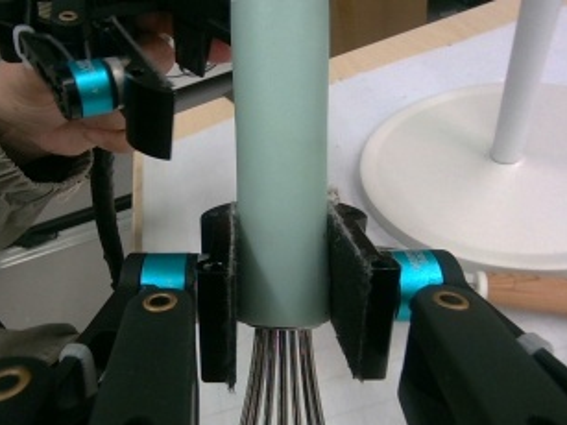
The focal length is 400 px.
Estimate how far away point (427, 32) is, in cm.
49.6
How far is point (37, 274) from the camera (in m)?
1.410
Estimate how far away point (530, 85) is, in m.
0.249
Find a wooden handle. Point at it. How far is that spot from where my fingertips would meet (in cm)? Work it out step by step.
Where the fingertips would meet: pixel (270, 251), depth ≈ 11.2 cm
Wooden handle: pixel (527, 291), depth ≈ 21.0 cm
Ahead = object depth − fingertip depth = 21.0 − 11.2 = 9.8 cm
Right of the fingertips ≈ 14.4 cm
Down from the fingertips ≈ 2.8 cm
Distance = √(ahead² + right² + down²) = √(9.8² + 14.4² + 2.8²) = 17.6 cm
